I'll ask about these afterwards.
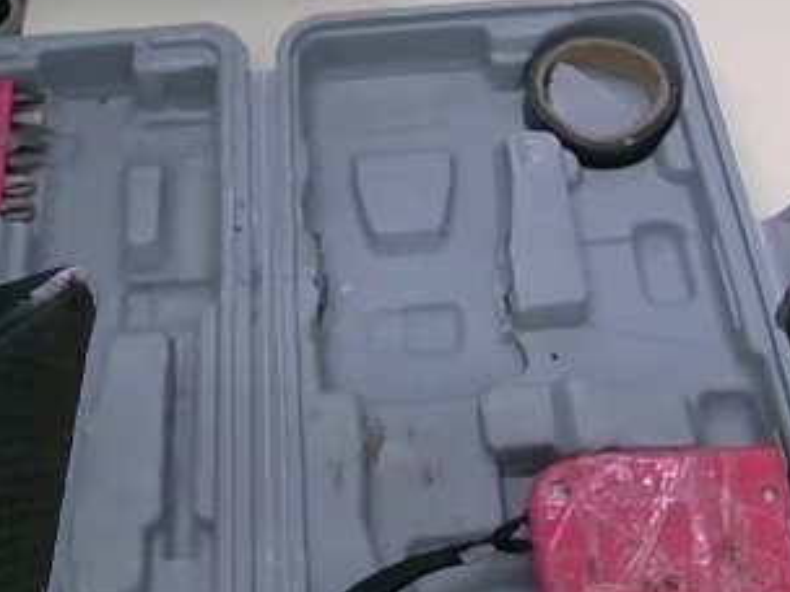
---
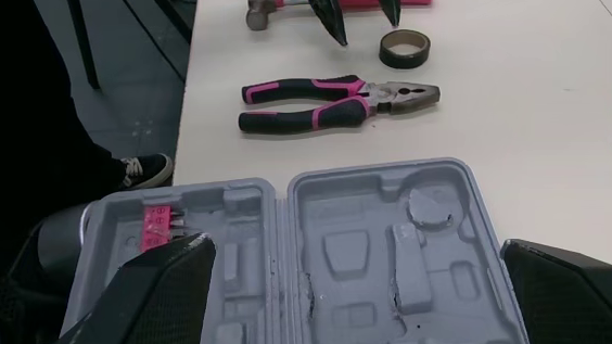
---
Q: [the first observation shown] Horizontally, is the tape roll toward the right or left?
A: right
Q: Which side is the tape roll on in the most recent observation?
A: right
